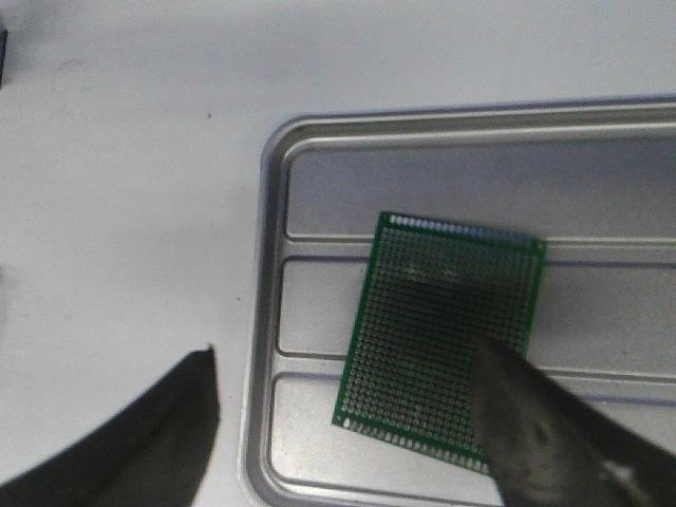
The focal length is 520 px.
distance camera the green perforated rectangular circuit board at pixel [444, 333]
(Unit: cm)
18.9

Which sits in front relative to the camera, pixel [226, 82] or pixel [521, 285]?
pixel [521, 285]

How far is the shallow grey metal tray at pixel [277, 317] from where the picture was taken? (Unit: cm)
20.5

